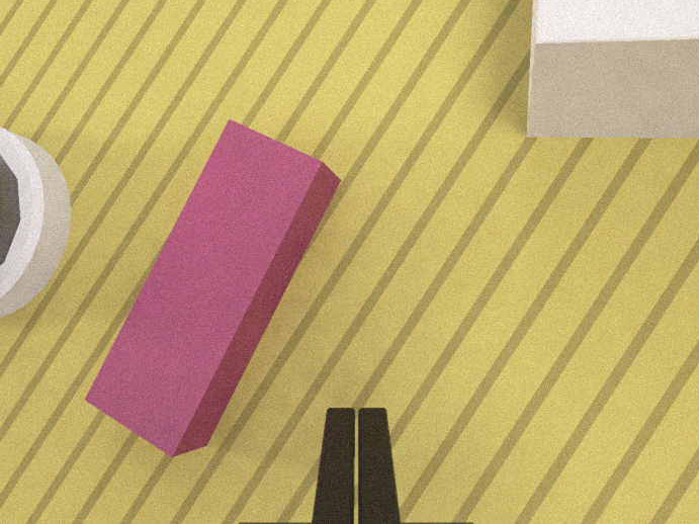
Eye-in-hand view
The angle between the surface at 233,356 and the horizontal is 90°.
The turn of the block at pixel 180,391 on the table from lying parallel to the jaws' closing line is 63°.
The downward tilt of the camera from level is 74°.
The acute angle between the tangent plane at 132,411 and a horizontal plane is 0°.
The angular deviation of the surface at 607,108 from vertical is 0°.
